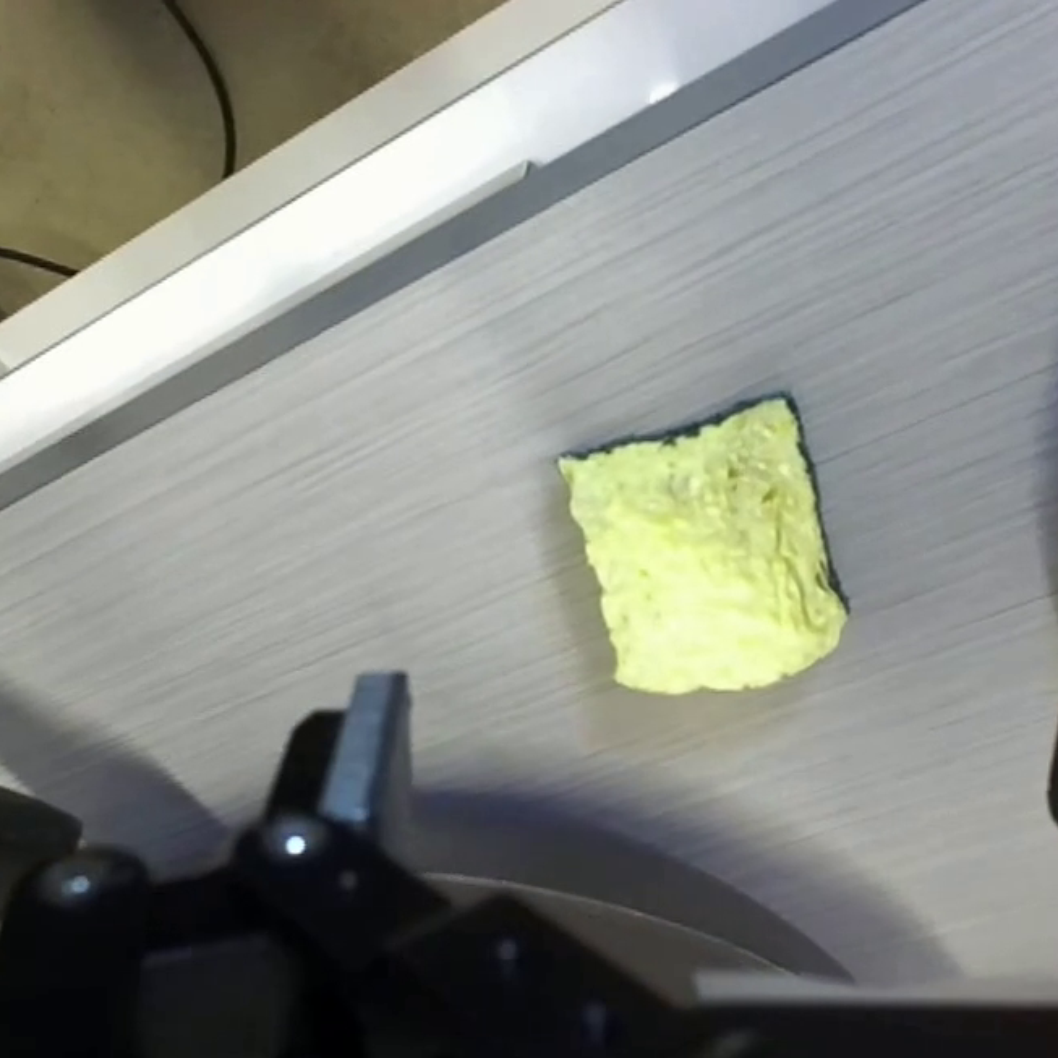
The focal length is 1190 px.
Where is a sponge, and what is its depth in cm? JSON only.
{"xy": [712, 553], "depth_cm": 26.3}
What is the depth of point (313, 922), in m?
0.105
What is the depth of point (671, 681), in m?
0.282
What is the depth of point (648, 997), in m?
0.089
